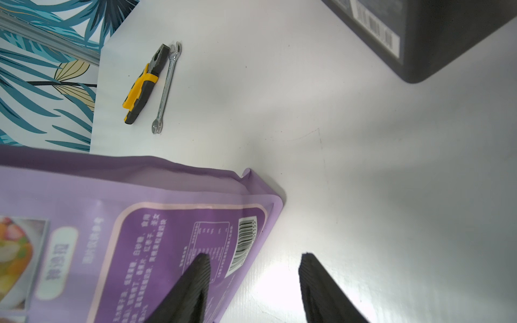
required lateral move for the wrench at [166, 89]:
Left.
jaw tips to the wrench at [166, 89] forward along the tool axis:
0.27 m.
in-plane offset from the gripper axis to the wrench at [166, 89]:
0.15 m to the left, then 0.05 m up.
